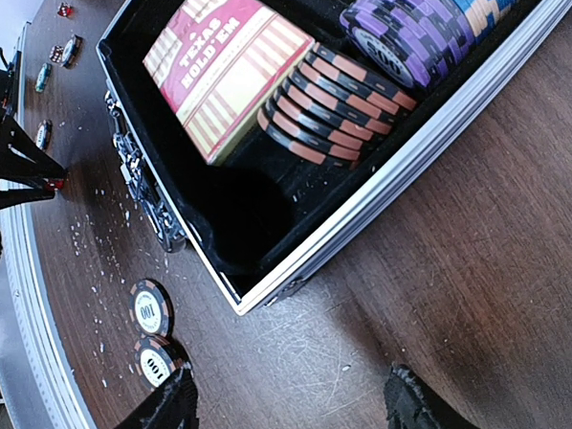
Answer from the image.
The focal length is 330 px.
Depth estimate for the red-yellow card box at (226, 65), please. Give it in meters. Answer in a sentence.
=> The z-distance from the camera to the red-yellow card box at (226, 65) is 0.126 m.
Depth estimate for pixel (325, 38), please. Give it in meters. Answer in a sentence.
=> The z-distance from the camera to pixel (325, 38) is 0.110 m.
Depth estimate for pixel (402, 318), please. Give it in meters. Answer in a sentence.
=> The z-distance from the camera to pixel (402, 318) is 0.113 m.
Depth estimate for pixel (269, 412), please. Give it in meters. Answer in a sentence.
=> The z-distance from the camera to pixel (269, 412) is 0.138 m.
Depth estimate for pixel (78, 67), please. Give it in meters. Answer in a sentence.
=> The z-distance from the camera to pixel (78, 67) is 0.264 m.
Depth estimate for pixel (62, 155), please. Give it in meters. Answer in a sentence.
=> The z-distance from the camera to pixel (62, 155) is 0.261 m.
